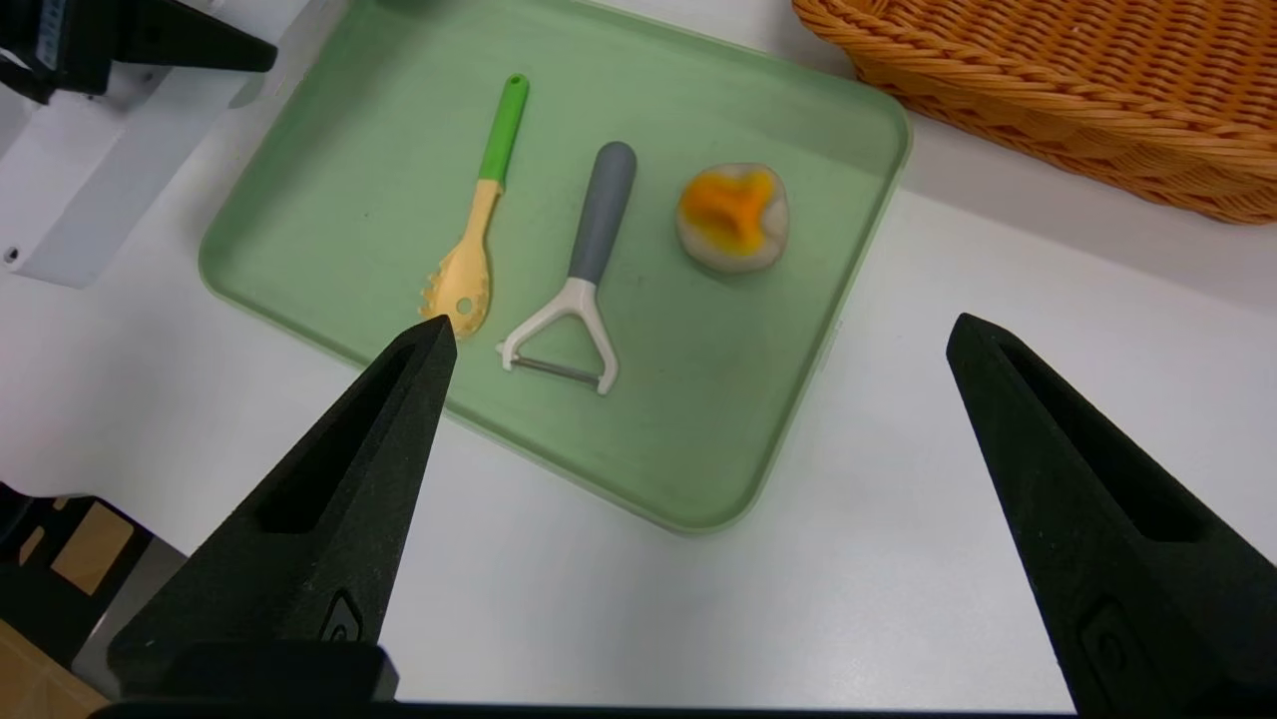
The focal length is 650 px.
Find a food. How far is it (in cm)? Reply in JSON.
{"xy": [733, 206], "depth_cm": 32.3}
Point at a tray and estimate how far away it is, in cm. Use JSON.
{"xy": [339, 223], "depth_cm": 41.1}
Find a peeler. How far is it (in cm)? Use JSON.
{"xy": [614, 163], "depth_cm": 36.6}
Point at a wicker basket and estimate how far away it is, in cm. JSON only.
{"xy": [991, 58], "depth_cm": 27.5}
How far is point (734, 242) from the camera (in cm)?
32.7
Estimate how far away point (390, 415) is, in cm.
9.4
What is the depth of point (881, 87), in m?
0.359
